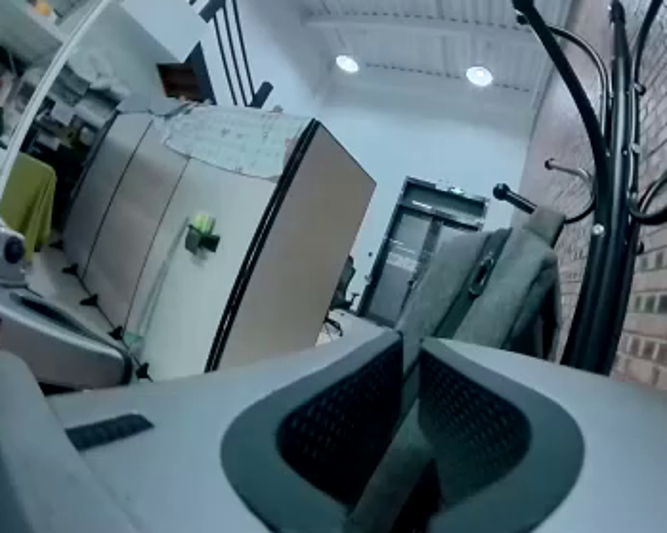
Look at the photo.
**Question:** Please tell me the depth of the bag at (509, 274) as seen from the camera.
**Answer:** 19 cm

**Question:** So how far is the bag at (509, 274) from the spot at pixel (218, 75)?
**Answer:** 414 cm

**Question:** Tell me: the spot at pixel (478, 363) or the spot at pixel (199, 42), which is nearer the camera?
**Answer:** The spot at pixel (478, 363)

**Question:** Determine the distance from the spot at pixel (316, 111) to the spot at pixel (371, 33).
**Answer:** 187 cm

